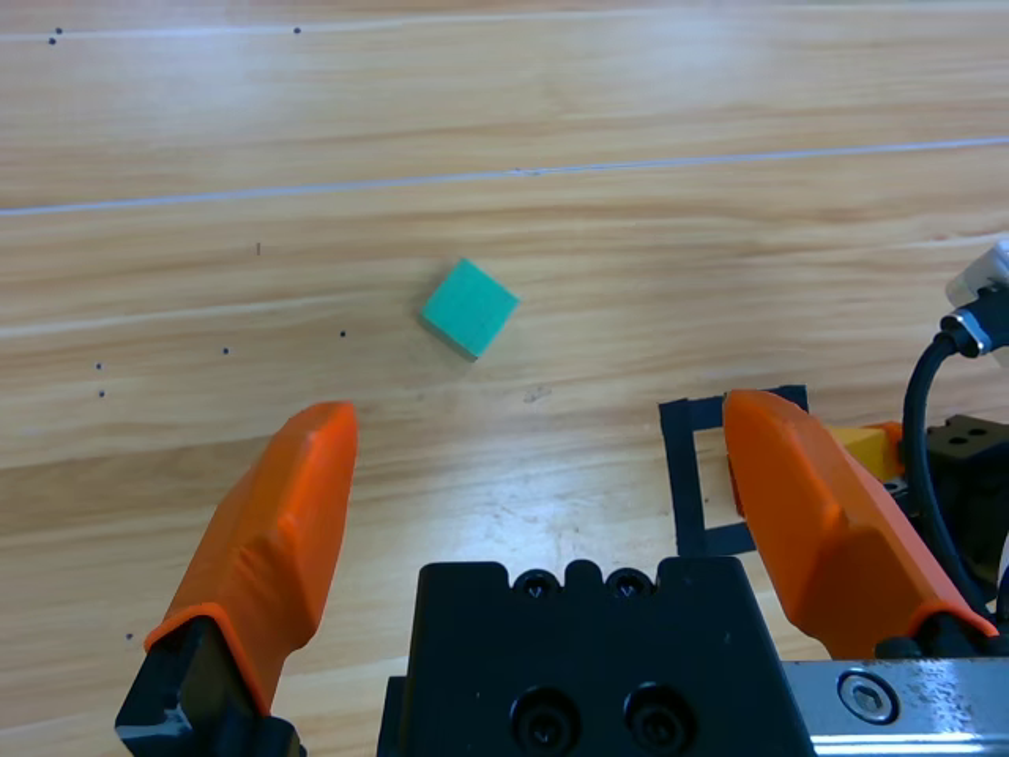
The teal-green cube at column 470, row 308 width in inches? Number only.
Answer: 1.7
What depth would a depth sensor at the camera report for the teal-green cube at column 470, row 308 in inches? Number only.
Answer: 13.4
